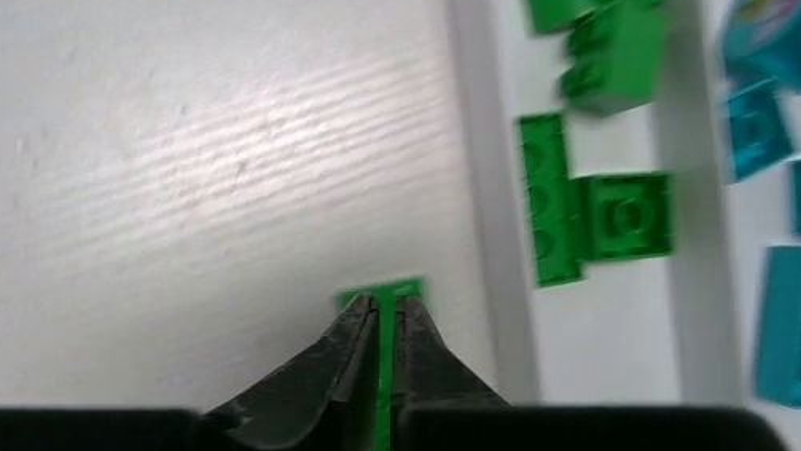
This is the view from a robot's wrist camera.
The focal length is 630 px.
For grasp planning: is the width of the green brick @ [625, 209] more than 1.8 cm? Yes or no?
yes

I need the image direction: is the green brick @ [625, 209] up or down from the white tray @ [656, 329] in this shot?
up

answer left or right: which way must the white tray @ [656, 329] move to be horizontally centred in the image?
left

